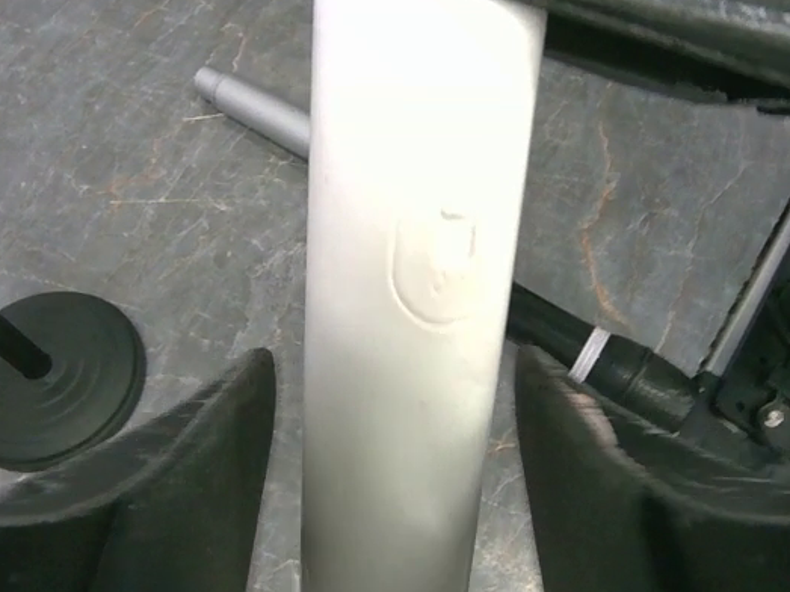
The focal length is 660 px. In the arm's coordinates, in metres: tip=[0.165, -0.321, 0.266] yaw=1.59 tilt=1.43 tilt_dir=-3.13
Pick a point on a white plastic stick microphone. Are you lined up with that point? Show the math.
White plastic stick microphone: pixel (429, 49)
Spot straight below the gripper: (393, 362)
Offset right in the image: about 0.002 m
Offset up in the image: about 0.010 m
Image right, in the arm's axes = (cos(yaw), sin(yaw)) = (cos(1.59), sin(1.59)) = (-0.019, 1.000)
Image up, in the arm's axes = (-sin(yaw), cos(yaw)) = (-1.000, -0.019)
Move = offset right * image right + offset up * image up = 0.002 * (-0.019, 1.000) + 0.010 * (-1.000, -0.019) = (-0.010, 0.002) m
New position = tip + move = (0.165, -0.321) + (-0.010, 0.002) = (0.155, -0.319) m
Distance to move = sqrt((-0.010)^2 + 0.002^2) = 0.010 m
Lined up (within 0.02 m)? 0.010 < 0.02, so yes
